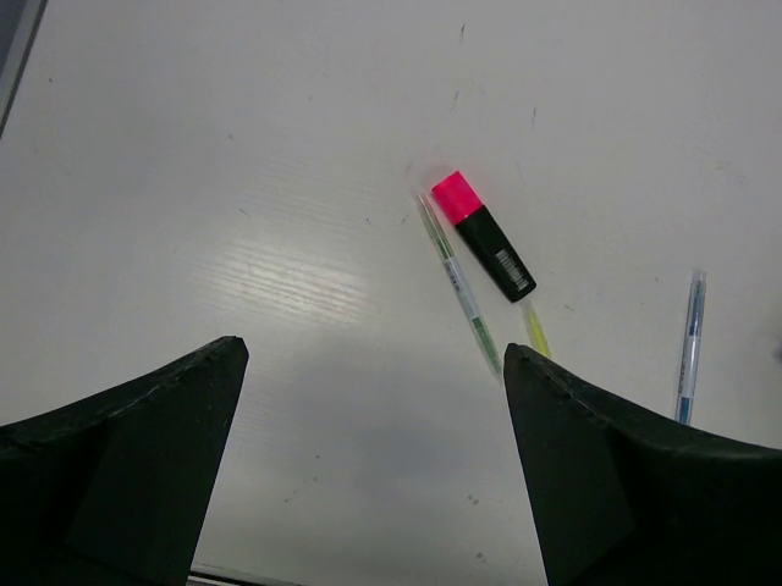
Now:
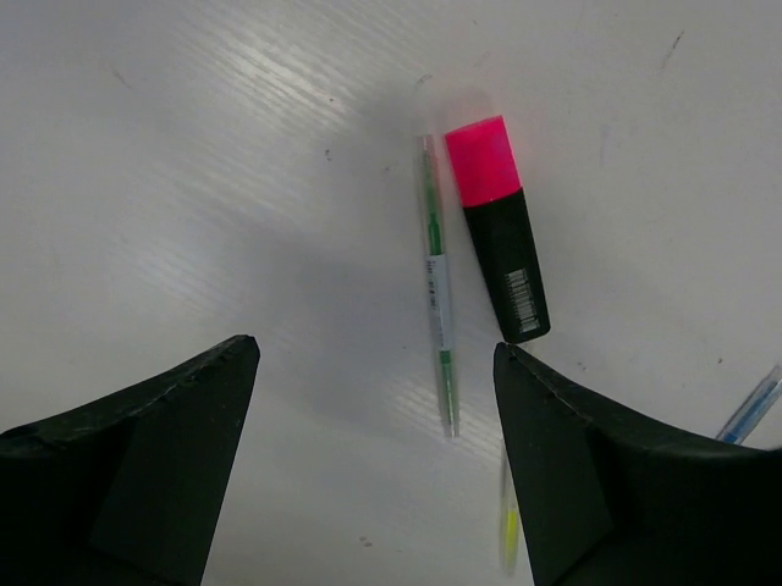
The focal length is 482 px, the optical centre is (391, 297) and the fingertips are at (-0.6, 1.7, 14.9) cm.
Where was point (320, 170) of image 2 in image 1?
[366, 231]
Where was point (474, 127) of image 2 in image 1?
[444, 181]
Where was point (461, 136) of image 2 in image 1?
[438, 187]
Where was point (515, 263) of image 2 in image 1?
[496, 247]
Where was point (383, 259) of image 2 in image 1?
[418, 270]
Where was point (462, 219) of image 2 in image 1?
[455, 232]
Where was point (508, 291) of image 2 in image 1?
[500, 265]
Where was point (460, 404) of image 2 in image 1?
[500, 356]
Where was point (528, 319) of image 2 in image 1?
[519, 280]
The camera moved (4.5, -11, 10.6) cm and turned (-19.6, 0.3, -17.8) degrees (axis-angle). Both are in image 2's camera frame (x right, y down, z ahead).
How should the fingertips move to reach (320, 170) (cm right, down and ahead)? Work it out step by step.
In image 1: (366, 231)
Lens distortion: small
With the camera's turn undone = (366, 231) rotated by (19.6, -0.3, 17.8) degrees = (412, 44)
Parallax in y = 44 - 170 = -126 px
Pixels from centre = 44 - 297 = -253 px
Depth = (focal length * move down - pixels from centre * move ahead) / parallax = (482 * (-11) - (-253) * 10.6) / (-126) = (-5302 - (-2681.8)) / (-126) = -2620.2 / (-126) = 20.8 cm
Right of the camera = (x - centre x) * depth / focal length = (320 - 391) * 20.8 / 482 = -3.1 cm
Down from the camera = (y - centre y) * depth / focal length = (170 - 297) * 20.8 / 482 = -5.5 cm
From the fingertips = (right, down, depth) - fingertips = (-3.1, -5.5, 20.8) - (-0.6, 1.7, 14.9) = (-2.5, -7.2, 5.9) cm
Between the fingers? no
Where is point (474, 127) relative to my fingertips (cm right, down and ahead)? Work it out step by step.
In image 1: (444, 181)
Lens distortion: small
With the camera's turn undone = (444, 181) rotated by (19.6, -0.3, 17.8) degrees = (515, 12)
Parallax in y = 12 - 127 = -115 px
Pixels from centre = 12 - 297 = -285 px
Depth = (focal length * move down - pixels from centre * move ahead) / parallax = (482 * (-11) - (-285) * 10.6) / (-115) = (-5302 - (-3021)) / (-115) = -2281 / (-115) = 19.8 cm
Right of the camera = (x - centre x) * depth / focal length = (474 - 391) * 19.8 / 482 = 3.4 cm
Down from the camera = (y - centre y) * depth / focal length = (127 - 297) * 19.8 / 482 = -7.0 cm
From the fingertips = (right, down, depth) - fingertips = (3.4, -7.0, 19.8) - (-0.6, 1.7, 14.9) = (4.0, -8.7, 4.9) cm
Between the fingers? no
